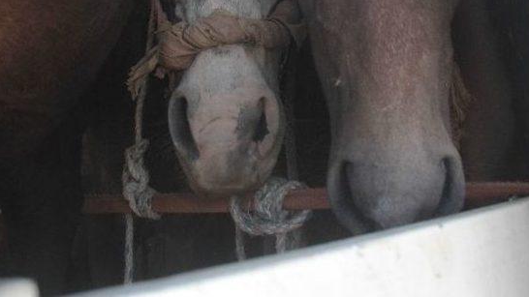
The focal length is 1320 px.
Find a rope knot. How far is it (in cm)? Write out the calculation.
Location: (267, 215)
Endpoints: (235, 237), (305, 187)
Apparent size = sqrt((305 - 235)^2 + (237 - 187)^2) = 86 px
Real size: about 11.8 cm
Depth = focal length * real size / apparent size = 1320 * 11.8 / 86 = 181.1 cm
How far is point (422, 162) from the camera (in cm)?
161.9
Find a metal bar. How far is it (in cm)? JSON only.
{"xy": [300, 197], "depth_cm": 179.9}
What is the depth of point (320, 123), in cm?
226.5
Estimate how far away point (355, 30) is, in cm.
174.6
